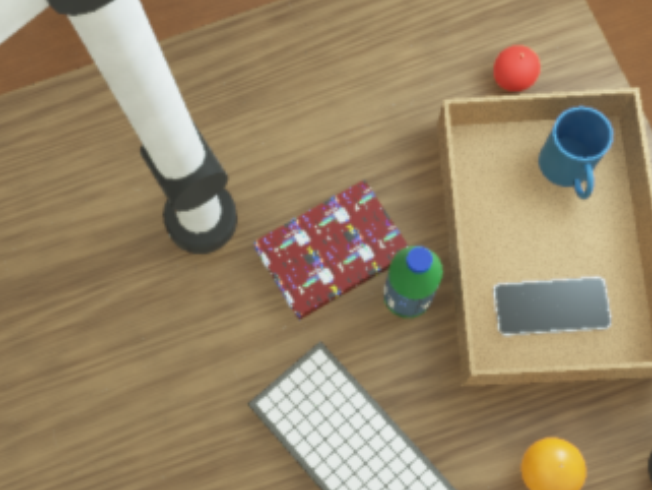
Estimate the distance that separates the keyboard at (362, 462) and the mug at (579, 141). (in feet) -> Approx. 1.8 ft.
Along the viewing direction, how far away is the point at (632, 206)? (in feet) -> Approx. 4.6 ft.
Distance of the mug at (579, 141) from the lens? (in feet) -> Approx. 4.7 ft.
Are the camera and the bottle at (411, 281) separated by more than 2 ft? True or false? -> True.
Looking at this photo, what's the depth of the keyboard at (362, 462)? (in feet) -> Approx. 4.1 ft.
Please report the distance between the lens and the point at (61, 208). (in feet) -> Approx. 4.6 ft.
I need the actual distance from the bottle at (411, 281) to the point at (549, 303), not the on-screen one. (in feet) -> Approx. 0.8 ft.
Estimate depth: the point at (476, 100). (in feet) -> Approx. 4.5 ft.
